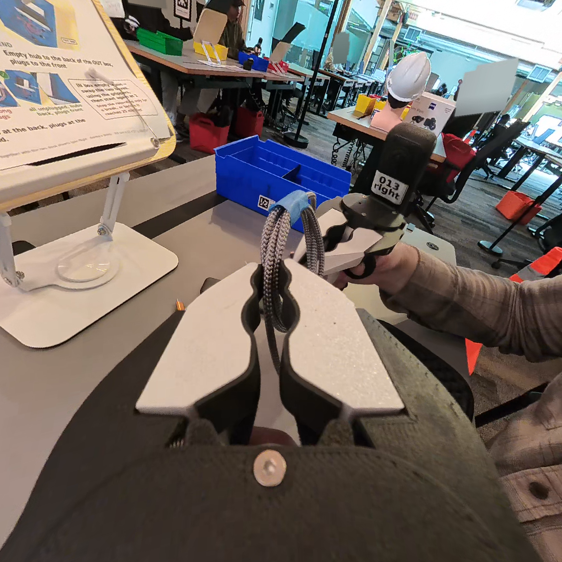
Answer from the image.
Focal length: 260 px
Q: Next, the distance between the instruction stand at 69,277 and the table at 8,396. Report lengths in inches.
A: 6.2 inches
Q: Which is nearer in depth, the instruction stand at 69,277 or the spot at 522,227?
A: the instruction stand at 69,277
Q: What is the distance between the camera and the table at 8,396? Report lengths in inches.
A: 9.6 inches
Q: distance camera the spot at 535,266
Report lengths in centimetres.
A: 118.5 centimetres
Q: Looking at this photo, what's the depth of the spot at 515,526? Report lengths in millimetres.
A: 46 millimetres
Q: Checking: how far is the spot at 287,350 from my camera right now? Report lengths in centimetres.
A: 7.7 centimetres
